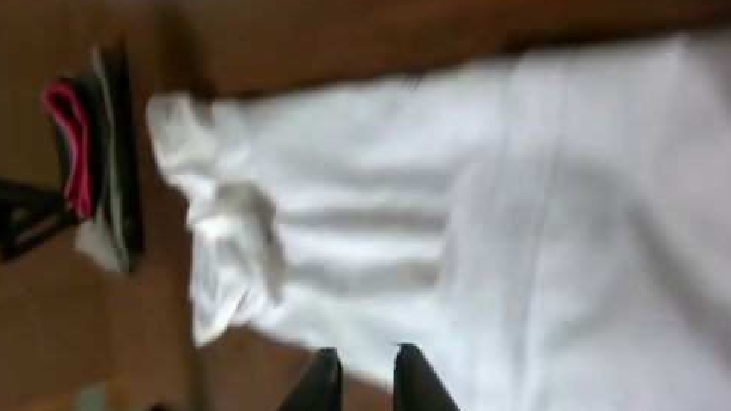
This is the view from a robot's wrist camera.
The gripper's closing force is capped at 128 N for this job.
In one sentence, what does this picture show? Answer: A blurry view from above shows rumpled white fabric spread on a brown surface, with dark gripper tips at the bottom edge and a small pile of dark, grey and pink items at the left.
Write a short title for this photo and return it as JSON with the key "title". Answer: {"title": "White Fabric on a Brown Surface"}
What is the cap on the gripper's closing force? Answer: The gripper's closing force is capped at 128 N.
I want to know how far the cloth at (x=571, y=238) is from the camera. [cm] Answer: 18.5 centimetres
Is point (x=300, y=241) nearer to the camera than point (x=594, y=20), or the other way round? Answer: point (x=594, y=20)
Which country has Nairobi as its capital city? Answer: Nairobi is the capital of Kenya.
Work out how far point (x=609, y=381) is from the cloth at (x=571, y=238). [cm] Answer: 5.5 centimetres
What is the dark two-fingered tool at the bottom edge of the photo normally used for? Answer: Grasping and holding objects
